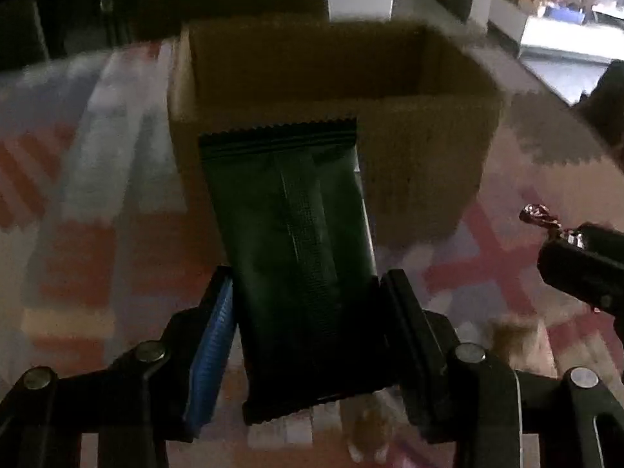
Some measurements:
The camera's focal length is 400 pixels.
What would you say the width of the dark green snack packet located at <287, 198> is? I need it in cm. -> Close to 4.2 centimetres.
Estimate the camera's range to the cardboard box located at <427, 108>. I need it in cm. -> Looks like 23.9 centimetres.
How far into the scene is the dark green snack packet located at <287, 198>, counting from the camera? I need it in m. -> Approximately 0.119 metres.
